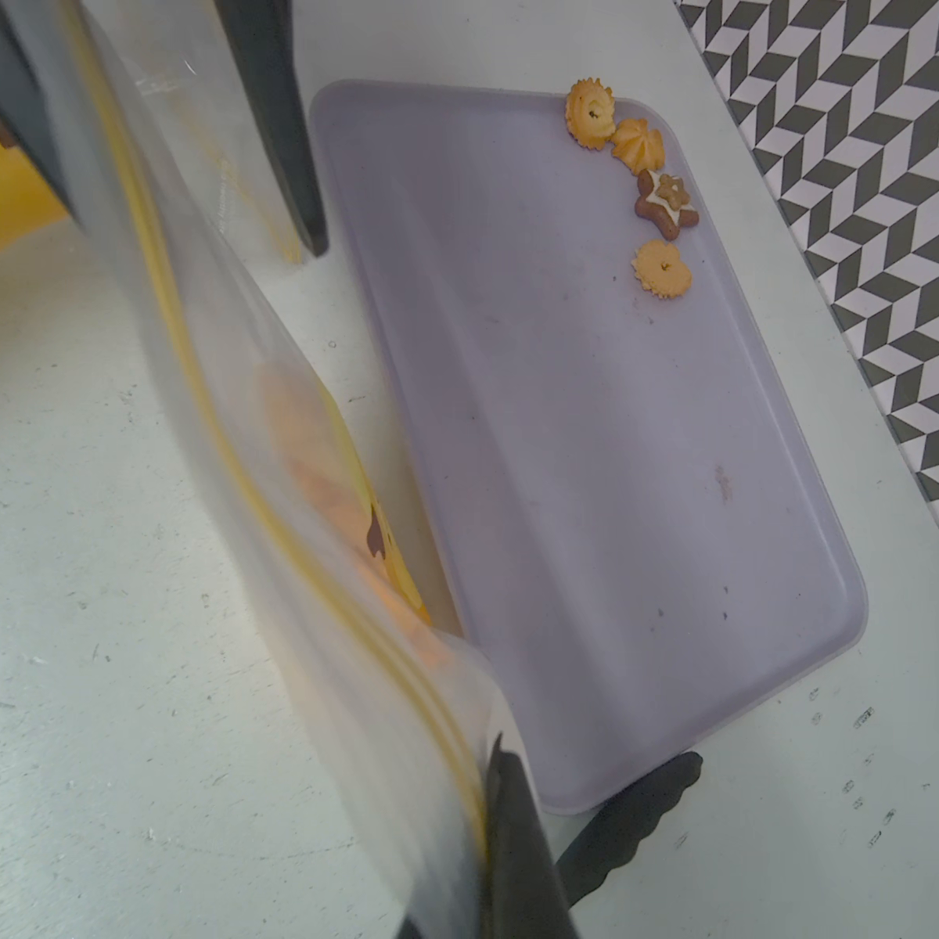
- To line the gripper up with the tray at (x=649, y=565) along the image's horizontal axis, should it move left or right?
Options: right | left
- right
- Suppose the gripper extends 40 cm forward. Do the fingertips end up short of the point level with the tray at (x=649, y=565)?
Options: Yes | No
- No
